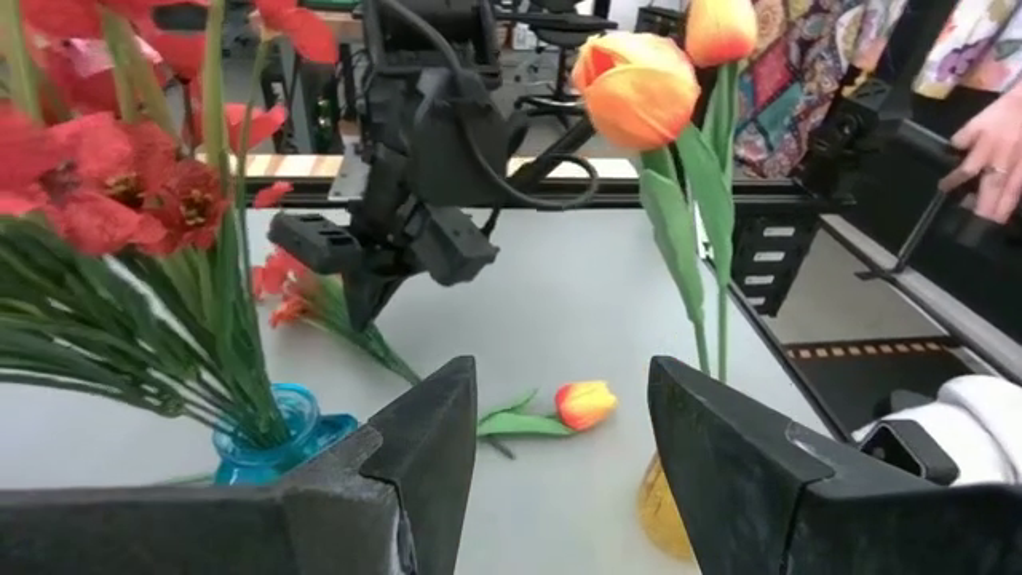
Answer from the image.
Operator: In a left-right flipped copy of this picture, which side would the blue vase seen at (253, 465) be on relative to the yellow vase seen at (658, 508), right or left?
Robot: right
Operator: For a viewer looking at a mirror reflection of this photo, which item sits on the right-hand side, the blue vase seen at (253, 465) or the yellow vase seen at (658, 508)?
Robot: the blue vase
